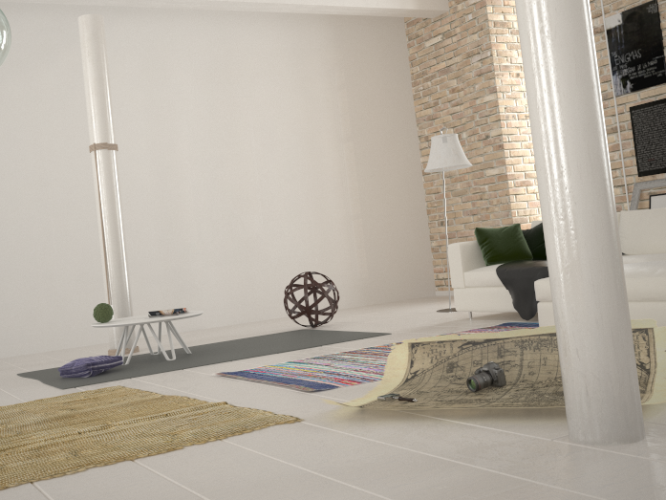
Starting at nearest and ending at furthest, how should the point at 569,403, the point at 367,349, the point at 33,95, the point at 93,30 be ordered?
the point at 569,403 → the point at 367,349 → the point at 93,30 → the point at 33,95

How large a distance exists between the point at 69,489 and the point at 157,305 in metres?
6.47

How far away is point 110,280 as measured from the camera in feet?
24.7

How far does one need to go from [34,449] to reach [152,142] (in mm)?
6145

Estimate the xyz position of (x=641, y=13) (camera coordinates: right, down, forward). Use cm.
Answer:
(288, -222, 818)

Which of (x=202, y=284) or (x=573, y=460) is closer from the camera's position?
(x=573, y=460)

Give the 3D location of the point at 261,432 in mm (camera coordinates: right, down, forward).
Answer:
(-301, 760, 3572)

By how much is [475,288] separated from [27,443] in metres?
4.50

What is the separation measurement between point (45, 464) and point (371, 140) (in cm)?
806

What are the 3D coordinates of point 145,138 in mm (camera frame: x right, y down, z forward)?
(-2088, -1246, 9329)

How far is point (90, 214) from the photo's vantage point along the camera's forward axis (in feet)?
29.4

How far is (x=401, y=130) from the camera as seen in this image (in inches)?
439

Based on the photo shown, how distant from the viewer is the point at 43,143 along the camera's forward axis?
28.7ft

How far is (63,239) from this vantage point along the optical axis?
8.80 m

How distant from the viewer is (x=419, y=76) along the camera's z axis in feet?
36.4

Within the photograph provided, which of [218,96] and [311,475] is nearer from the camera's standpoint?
[311,475]

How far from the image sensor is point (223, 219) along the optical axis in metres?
9.76

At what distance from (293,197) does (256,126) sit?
0.96 m

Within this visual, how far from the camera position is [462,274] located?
24.6ft

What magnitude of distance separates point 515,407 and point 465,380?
95 cm

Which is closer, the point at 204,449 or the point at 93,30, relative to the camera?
the point at 204,449

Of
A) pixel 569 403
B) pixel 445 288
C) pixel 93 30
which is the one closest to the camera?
pixel 569 403

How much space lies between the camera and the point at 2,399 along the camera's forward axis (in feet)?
17.6
